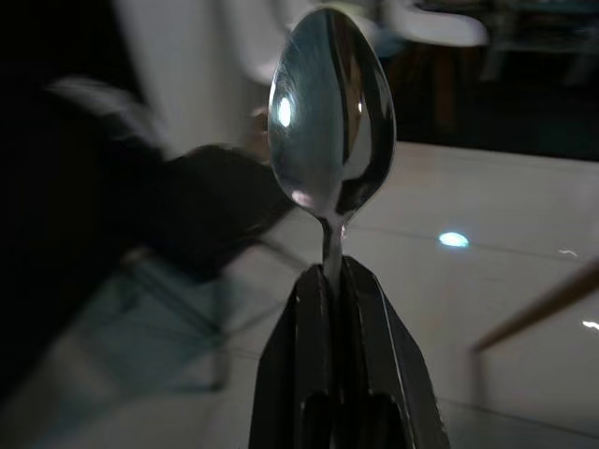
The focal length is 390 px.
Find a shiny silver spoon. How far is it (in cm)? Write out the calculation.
Position in the image: (329, 116)
Edges: (270, 150), (394, 142)
Apparent span = sqrt((394 - 270)**2 + (150 - 142)**2) = 124 px
Actual span ~ 3.9 cm
Depth = focal length * actual span / apparent span = 390 * 3.9 / 124 = 12.3 cm
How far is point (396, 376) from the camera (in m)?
0.07
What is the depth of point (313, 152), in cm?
11.6
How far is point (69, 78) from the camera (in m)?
0.79
